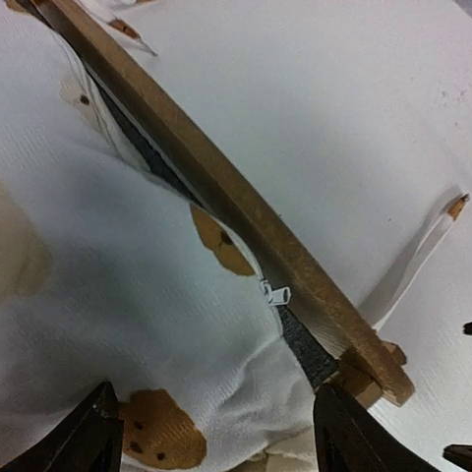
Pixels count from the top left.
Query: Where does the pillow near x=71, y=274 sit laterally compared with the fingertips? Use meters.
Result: left 0.05 m
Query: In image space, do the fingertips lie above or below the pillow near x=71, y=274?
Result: below
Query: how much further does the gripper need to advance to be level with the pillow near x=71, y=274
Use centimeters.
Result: 2 cm
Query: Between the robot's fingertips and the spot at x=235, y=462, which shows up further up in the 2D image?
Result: the robot's fingertips
